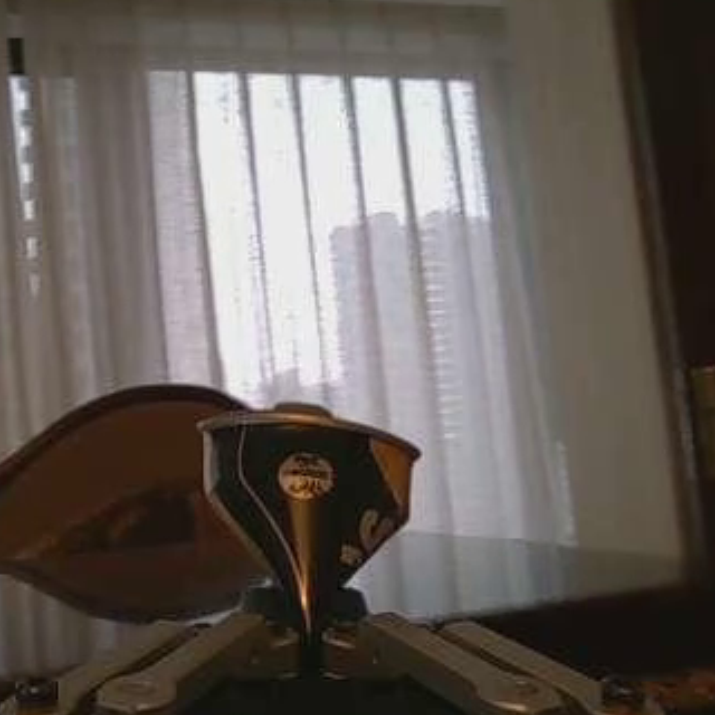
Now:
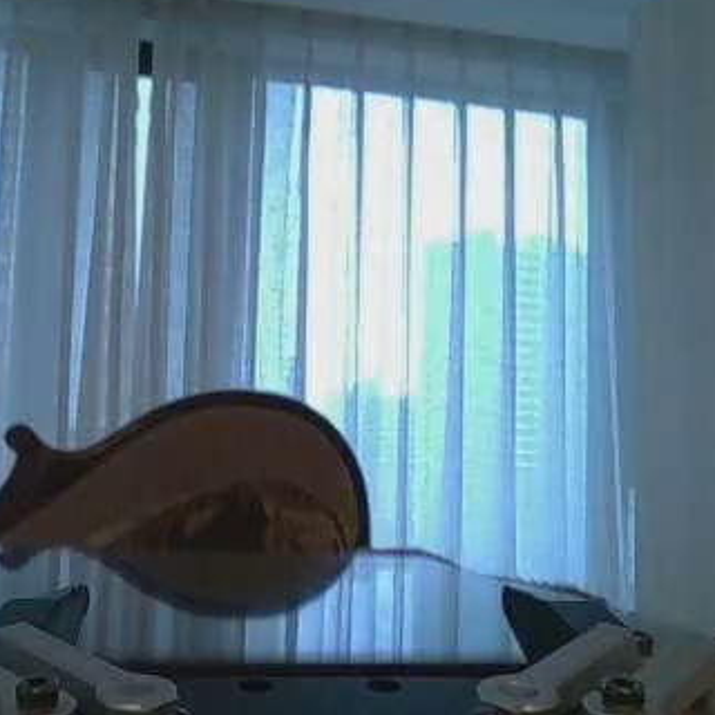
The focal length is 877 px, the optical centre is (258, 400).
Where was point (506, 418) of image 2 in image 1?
[428, 387]
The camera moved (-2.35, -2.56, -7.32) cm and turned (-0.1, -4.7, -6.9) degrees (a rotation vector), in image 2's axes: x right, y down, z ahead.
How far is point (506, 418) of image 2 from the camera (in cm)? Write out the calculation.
In image 1: (428, 387)
Lens distortion: small
Corrected for the turn = (428, 387) rotated by (0.1, 4.7, 6.9) degrees = (504, 411)
Disparity in y = 411 - 418 = -7 px, too small to triangulate
Depth ~ 259.0 cm
